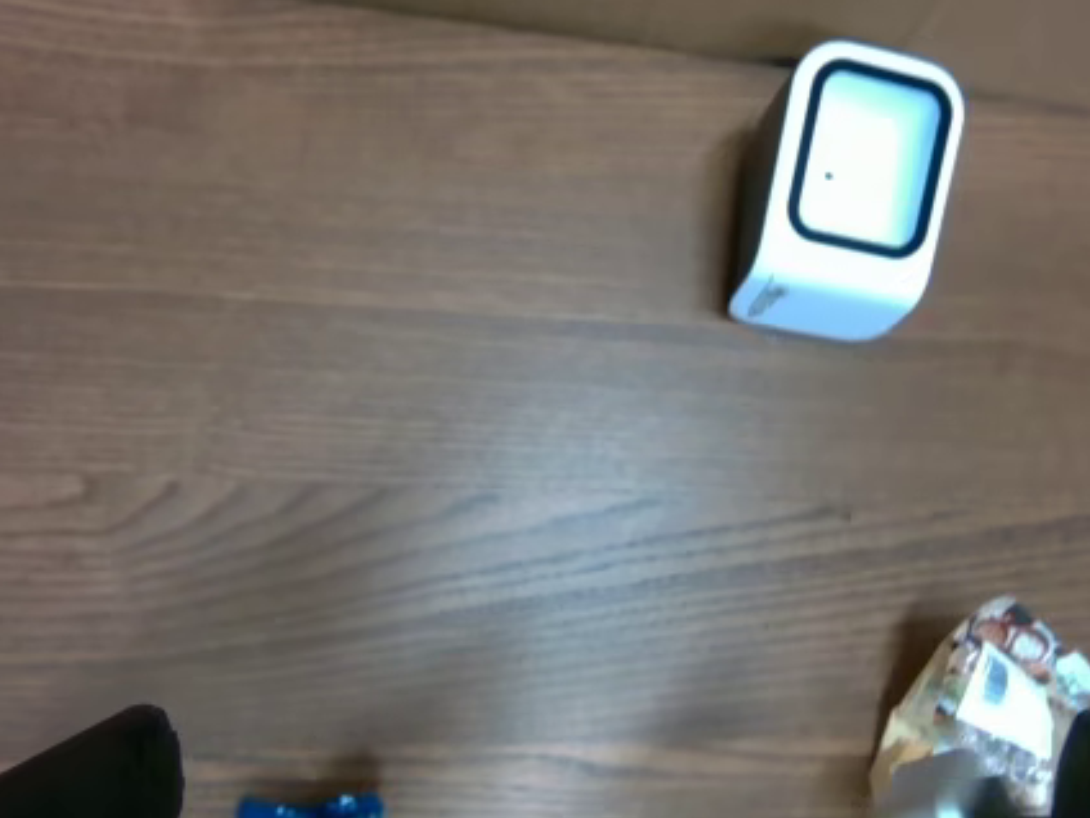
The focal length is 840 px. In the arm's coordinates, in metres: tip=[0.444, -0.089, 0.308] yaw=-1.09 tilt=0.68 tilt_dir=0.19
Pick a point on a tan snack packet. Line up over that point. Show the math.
Tan snack packet: pixel (985, 703)
Where the gripper would land: (455, 650)
Gap right in the image ≈ 0.248 m
Gap up in the image ≈ -0.022 m
Image right, in the arm's axes = (cos(yaw), sin(yaw)) = (cos(-1.09), sin(-1.09)) = (0.462, -0.887)
Image up, in the arm's axes = (-sin(yaw), cos(yaw)) = (0.887, 0.462)
Move = gap right * image right + gap up * image up = 0.248 * (0.462, -0.887) + (-0.022) * (0.887, 0.462) = (0.095, -0.230) m
Goal = tip + move = (0.444, -0.089) + (0.095, -0.230) = (0.539, -0.319) m
Length of the move = sqrt(0.095^2 + (-0.230)^2) = 0.249 m
Lined up before the move (within 0.02 m)? 0.249 >= 0.02, so no
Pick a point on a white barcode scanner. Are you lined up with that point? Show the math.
White barcode scanner: pixel (849, 158)
Where the gripper would land: (455, 650)
Gap right in the image ≈ 0.169 m
Gap up in the image ≈ 0.231 m
Image right, in the arm's axes = (cos(yaw), sin(yaw)) = (cos(-1.09), sin(-1.09)) = (0.462, -0.887)
Image up, in the arm's axes = (-sin(yaw), cos(yaw)) = (0.887, 0.462)
Move = gap right * image right + gap up * image up = 0.169 * (0.462, -0.887) + 0.231 * (0.887, 0.462) = (0.283, -0.043) m
Goal = tip + move = (0.444, -0.089) + (0.283, -0.043) = (0.727, -0.132) m
Length of the move = sqrt(0.283^2 + (-0.043)^2) = 0.286 m
Lined up (within 0.02 m)? 0.286 >= 0.02, so no
